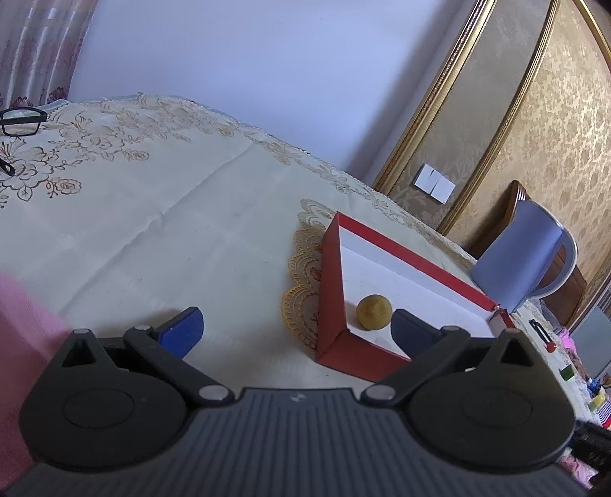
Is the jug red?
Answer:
No, it's blue.
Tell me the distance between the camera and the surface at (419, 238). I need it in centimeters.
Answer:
54.7 centimeters
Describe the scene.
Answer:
A black gripper reaches over a table covered with a pale, flower-patterned cloth. A red box with a white inside holds a small round yellowish-brown object, and a blue jug stands beyond it. A pair of glasses lies at the left, and assorted small items are at the right.
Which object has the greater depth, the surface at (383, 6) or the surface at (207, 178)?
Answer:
the surface at (383, 6)
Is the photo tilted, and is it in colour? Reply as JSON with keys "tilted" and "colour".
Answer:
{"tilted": true, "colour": true}
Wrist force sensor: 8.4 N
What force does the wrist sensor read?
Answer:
8.4 N
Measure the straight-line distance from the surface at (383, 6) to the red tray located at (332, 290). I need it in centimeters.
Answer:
101.3 centimeters
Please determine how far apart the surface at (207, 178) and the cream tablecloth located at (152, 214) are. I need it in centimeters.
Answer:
11.4 centimeters
